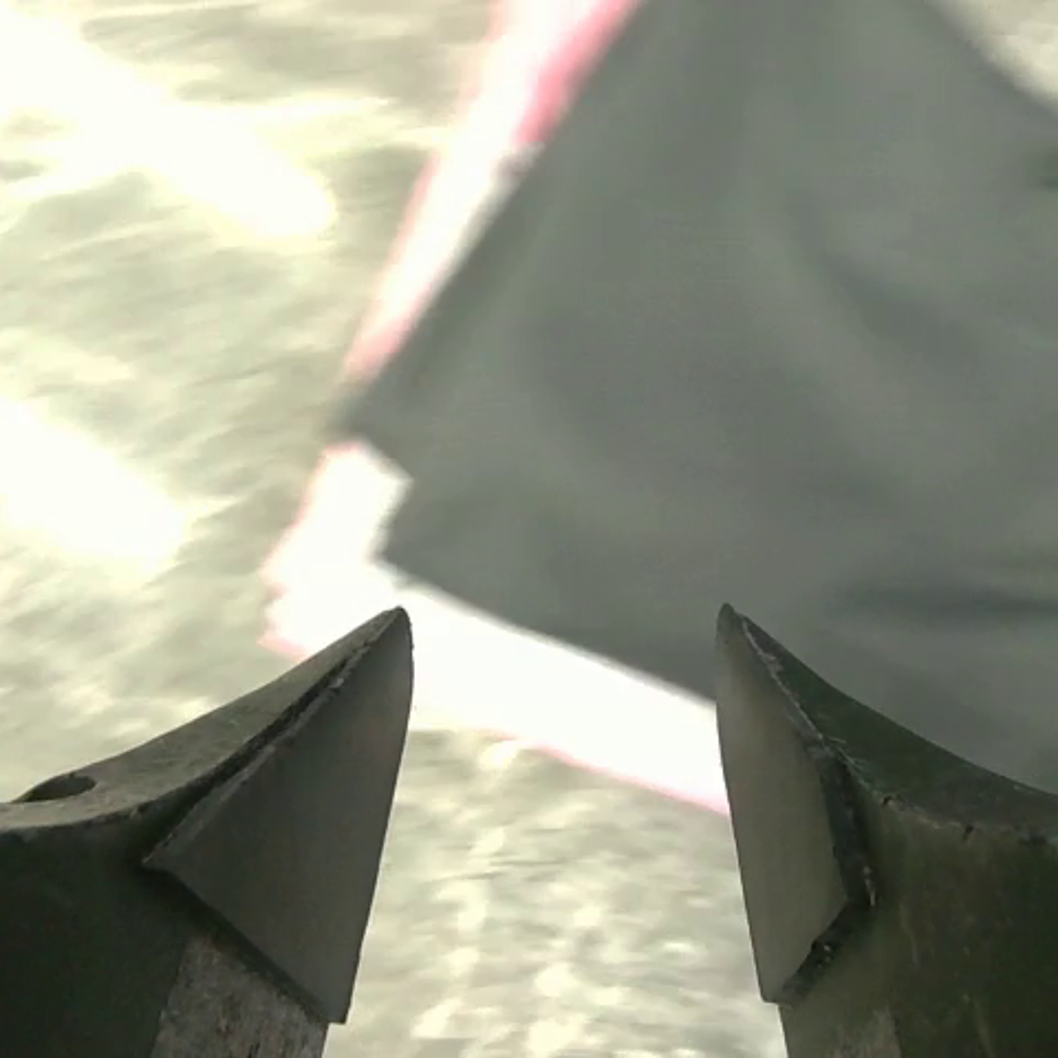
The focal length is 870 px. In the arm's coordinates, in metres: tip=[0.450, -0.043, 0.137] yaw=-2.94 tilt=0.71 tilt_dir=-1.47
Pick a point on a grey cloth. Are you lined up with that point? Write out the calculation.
Grey cloth: pixel (825, 342)
Where the gripper would land if lowered vertically: (547, 544)
Error right in the picture ≈ 0.076 m
Error up in the picture ≈ 0.052 m
Picture right, in the arm's axes = (cos(yaw), sin(yaw)) = (cos(-2.94), sin(-2.94)) = (-0.980, -0.200)
Picture up, in the arm's axes = (-sin(yaw), cos(yaw)) = (0.200, -0.980)
Move = error right × picture right + error up × picture up = 0.076 × (-0.980, -0.200) + 0.052 × (0.200, -0.980) = (-0.064, -0.066) m
New position = tip + move = (0.450, -0.043) + (-0.064, -0.066) = (0.386, -0.109) m
Distance to move = √((-0.064)² + (-0.066)²) = 0.092 m
Lined up (within 0.02 m)? 0.092 ≥ 0.02, so no
